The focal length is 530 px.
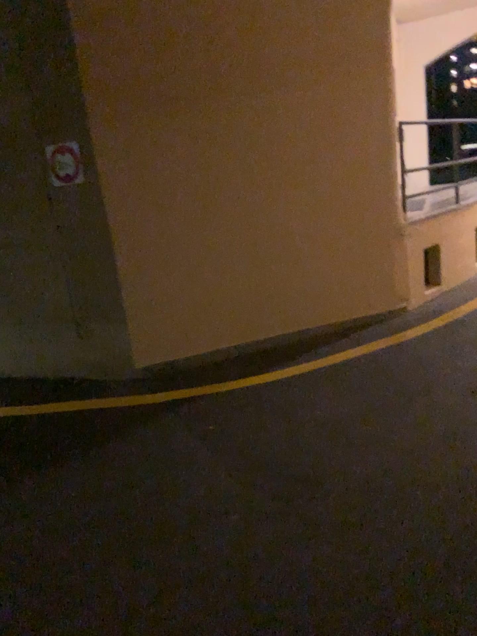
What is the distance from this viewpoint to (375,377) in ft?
12.0

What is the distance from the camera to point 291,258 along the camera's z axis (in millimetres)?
4699

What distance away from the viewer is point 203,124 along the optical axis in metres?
4.16

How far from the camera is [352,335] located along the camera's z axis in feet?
15.2

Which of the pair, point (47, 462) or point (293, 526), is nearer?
point (293, 526)

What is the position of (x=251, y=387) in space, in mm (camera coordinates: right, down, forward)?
(98, 556, 3814)

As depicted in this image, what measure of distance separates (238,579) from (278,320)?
2.91 m

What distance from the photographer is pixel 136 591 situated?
205cm

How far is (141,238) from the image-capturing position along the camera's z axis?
4113 mm

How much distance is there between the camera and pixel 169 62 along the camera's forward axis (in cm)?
395

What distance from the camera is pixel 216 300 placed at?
14.7ft

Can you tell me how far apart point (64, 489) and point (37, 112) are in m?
2.67

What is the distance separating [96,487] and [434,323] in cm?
315

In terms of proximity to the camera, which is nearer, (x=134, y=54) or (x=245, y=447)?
(x=245, y=447)

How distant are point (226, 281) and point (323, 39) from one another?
2194 millimetres

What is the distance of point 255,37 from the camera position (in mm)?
4199

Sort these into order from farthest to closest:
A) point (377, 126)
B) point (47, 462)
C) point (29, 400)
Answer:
point (377, 126) > point (29, 400) > point (47, 462)

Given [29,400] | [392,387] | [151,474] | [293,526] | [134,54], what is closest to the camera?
[293,526]

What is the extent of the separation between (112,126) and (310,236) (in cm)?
194

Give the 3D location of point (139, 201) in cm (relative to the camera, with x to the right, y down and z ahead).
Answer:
(-76, -85, 405)

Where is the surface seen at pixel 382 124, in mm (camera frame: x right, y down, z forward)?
(1361, -1751, 4926)

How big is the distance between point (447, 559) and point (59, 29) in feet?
12.6

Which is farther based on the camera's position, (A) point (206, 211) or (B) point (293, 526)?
(A) point (206, 211)
